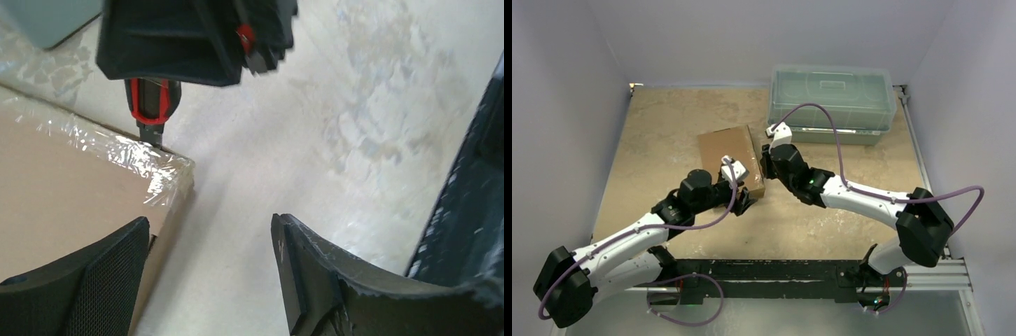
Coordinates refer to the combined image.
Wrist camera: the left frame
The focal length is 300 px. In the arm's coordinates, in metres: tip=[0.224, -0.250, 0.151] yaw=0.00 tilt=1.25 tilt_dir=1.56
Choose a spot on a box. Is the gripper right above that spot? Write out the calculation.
Box: at (14, 196)
Spot straight below the gripper: (214, 256)
Error right in the image ≈ -0.147 m
Error up in the image ≈ 0.032 m
Image right, in the arm's axes = (cos(yaw), sin(yaw)) = (cos(0.00), sin(0.00)) = (1.000, 0.000)
Image up, in the arm's axes = (-sin(yaw), cos(yaw)) = (0.000, 1.000)
Move = error right × image right + error up × image up = -0.147 × (1.000, 0.000) + 0.032 × (0.000, 1.000) = (-0.147, 0.032) m
New position = tip + move = (0.224, -0.250) + (-0.147, 0.032) = (0.077, -0.218) m
Distance to move = √((-0.147)² + 0.032²) = 0.150 m
Lined up (within 0.02 m)? 0.150 ≥ 0.02, so no
